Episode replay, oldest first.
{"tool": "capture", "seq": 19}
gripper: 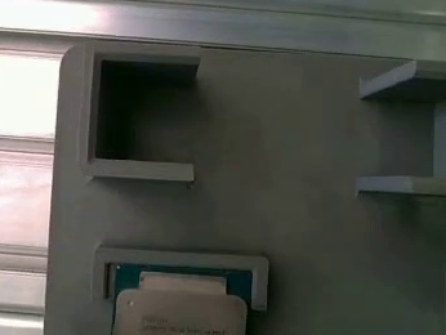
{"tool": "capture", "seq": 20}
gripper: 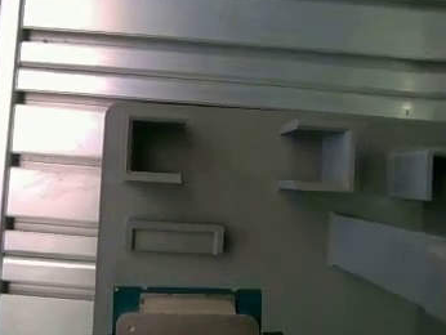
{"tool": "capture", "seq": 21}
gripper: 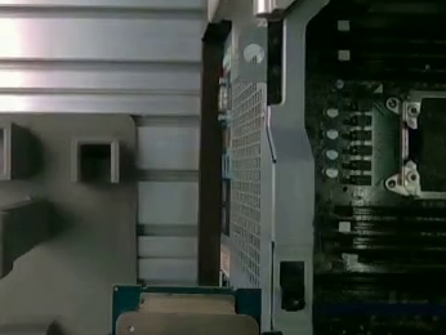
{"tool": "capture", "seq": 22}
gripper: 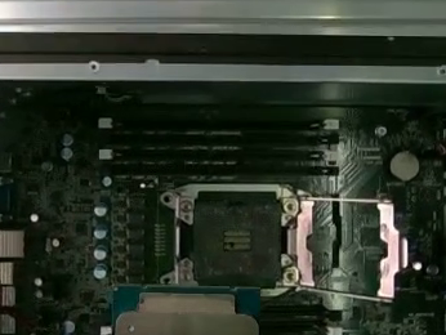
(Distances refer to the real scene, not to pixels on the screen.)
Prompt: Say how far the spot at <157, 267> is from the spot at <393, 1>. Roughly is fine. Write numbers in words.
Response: Two hundred fifty-nine millimetres

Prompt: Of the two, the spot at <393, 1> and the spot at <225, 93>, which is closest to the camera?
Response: The spot at <225, 93>

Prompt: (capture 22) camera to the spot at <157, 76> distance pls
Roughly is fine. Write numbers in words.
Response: One hundred ninety-seven millimetres

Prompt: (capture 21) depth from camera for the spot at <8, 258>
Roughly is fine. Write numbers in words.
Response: Two hundred twenty-four millimetres

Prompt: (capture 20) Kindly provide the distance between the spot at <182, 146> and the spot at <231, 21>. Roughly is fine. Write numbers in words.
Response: Eighty-six millimetres

